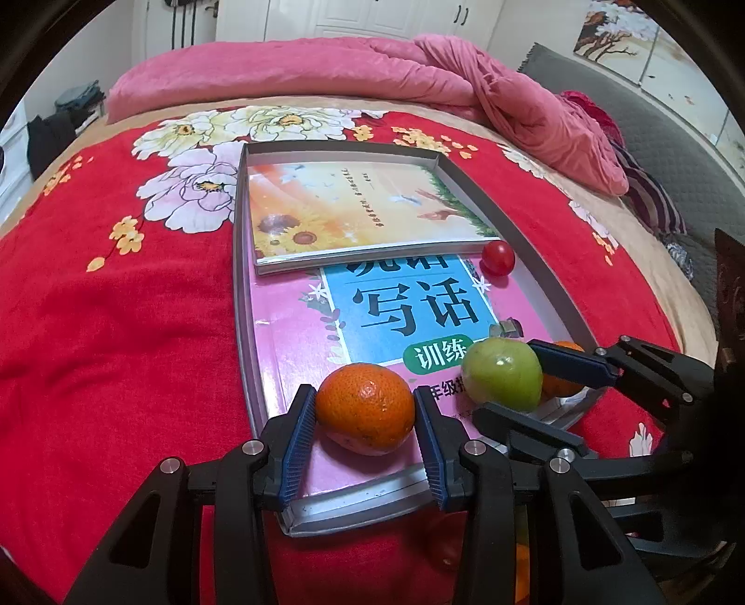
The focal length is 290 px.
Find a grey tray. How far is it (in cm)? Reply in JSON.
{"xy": [241, 298], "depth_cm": 13.6}
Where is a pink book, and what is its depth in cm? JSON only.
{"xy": [288, 353], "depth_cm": 14.8}
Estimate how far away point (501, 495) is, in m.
0.056
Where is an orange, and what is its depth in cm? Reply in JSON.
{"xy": [365, 408], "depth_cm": 10.3}
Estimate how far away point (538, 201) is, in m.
0.325
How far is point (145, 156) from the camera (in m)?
0.218
